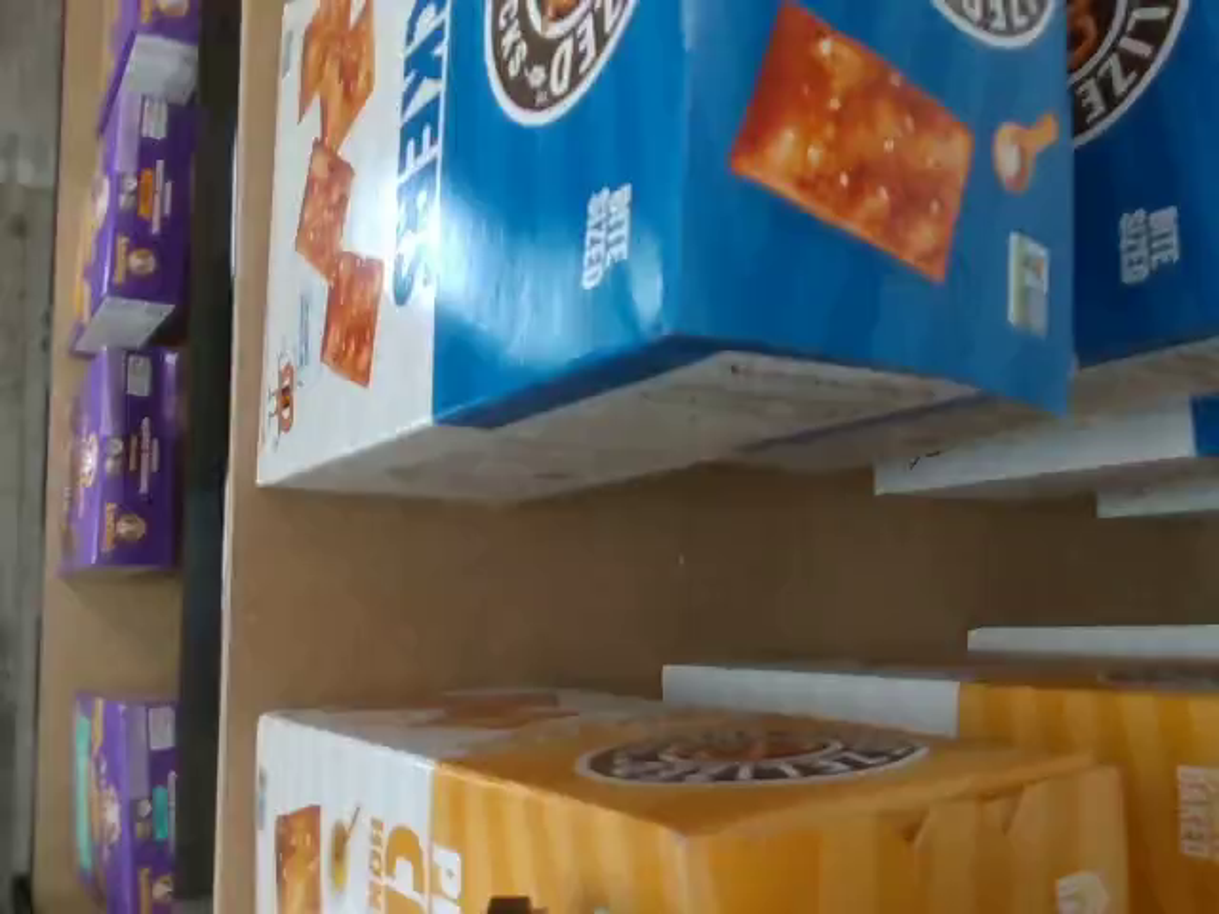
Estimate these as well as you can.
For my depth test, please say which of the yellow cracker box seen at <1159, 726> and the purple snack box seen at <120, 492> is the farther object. the purple snack box
